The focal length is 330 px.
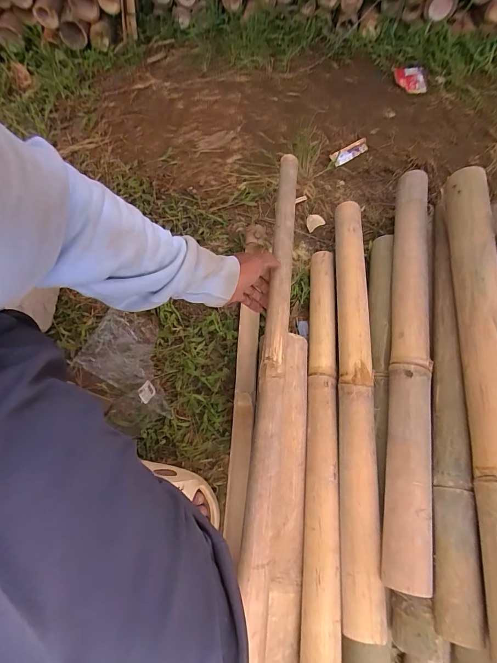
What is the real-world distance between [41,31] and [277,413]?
1.276 metres

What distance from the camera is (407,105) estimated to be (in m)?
0.791

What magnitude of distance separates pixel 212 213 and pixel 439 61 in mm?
680

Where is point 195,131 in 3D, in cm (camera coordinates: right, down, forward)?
(-13.7, -51.5, 85.7)

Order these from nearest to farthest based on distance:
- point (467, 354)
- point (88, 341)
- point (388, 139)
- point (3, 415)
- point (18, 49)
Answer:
point (3, 415) → point (467, 354) → point (88, 341) → point (388, 139) → point (18, 49)

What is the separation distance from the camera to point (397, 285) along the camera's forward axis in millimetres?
579

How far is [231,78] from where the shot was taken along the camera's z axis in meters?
0.864

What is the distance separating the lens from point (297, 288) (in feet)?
2.224

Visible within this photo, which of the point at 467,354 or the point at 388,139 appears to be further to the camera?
the point at 388,139

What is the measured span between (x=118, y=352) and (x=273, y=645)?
1.660 ft

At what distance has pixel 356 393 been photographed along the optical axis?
511mm

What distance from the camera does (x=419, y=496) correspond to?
41.7 centimetres

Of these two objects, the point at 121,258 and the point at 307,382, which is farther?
the point at 307,382

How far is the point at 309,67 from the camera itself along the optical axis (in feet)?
2.794

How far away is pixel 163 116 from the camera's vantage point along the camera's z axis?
0.874 m

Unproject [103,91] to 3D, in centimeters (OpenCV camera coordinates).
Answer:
(-39.9, -65.9, 91.3)

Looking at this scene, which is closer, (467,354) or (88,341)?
(467,354)

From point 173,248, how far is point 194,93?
0.729 metres

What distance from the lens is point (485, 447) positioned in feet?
1.300

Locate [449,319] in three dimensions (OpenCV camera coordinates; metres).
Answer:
(0.300, -0.018, 0.496)

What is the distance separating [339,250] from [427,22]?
0.699 metres

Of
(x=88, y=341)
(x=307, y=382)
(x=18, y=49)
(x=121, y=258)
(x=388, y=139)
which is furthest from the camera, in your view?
(x=18, y=49)

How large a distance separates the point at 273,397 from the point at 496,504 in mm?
273
